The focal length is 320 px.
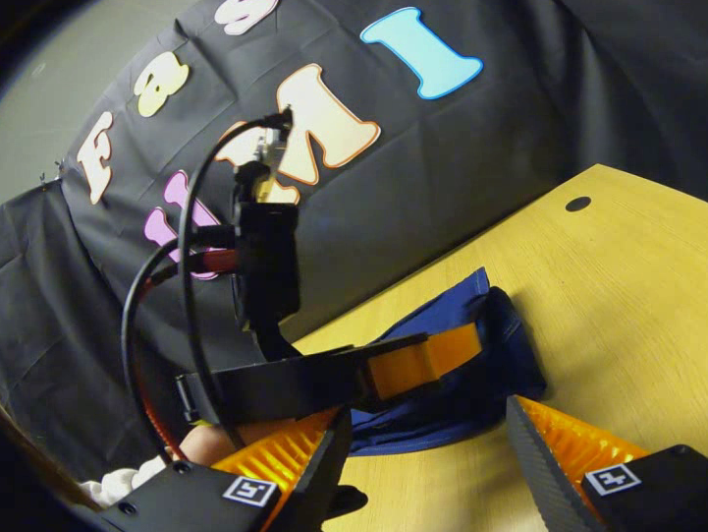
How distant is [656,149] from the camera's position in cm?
50.9

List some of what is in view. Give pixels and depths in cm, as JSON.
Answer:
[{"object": "wall", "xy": [541, 88], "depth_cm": 54.1}, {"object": "jeans", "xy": [510, 354], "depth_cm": 32.0}]

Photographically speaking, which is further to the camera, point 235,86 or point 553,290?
point 235,86

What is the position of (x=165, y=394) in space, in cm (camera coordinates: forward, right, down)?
(97.7, -76.7, 53.7)

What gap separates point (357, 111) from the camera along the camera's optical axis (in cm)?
65.1

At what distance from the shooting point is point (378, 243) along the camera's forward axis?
0.761 metres

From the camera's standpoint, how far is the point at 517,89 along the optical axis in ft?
1.818

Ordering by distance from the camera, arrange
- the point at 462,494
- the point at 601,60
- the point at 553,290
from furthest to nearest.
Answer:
the point at 601,60
the point at 553,290
the point at 462,494

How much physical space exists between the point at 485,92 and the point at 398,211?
381mm

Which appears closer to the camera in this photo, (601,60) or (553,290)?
(553,290)

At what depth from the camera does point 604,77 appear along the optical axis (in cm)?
48.0

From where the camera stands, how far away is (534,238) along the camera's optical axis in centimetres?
52.1

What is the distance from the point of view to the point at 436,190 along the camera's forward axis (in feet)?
2.230

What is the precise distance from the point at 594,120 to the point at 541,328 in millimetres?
653

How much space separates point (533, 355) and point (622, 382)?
0.113 m

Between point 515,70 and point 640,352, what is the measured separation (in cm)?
71.3

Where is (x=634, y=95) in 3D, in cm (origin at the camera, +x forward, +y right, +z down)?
(46.9, 70.1, -54.2)

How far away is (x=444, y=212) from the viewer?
0.699 meters
